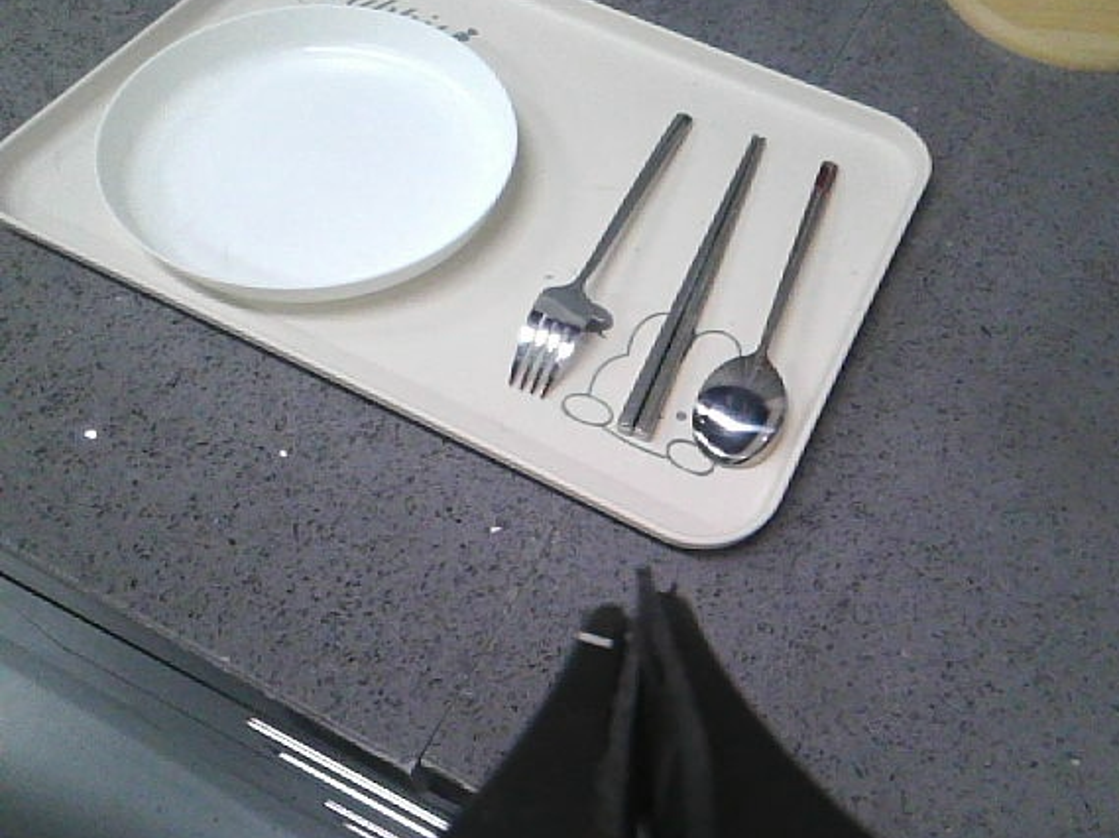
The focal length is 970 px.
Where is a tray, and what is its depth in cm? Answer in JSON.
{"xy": [596, 79], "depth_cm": 50.1}
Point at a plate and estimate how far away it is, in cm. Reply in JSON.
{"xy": [303, 150], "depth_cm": 45.5}
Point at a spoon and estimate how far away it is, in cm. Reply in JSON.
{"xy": [740, 404], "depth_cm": 39.2}
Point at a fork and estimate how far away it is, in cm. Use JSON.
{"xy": [565, 315], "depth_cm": 41.1}
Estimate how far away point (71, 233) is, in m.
0.422
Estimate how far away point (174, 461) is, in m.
0.370
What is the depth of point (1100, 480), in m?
0.397
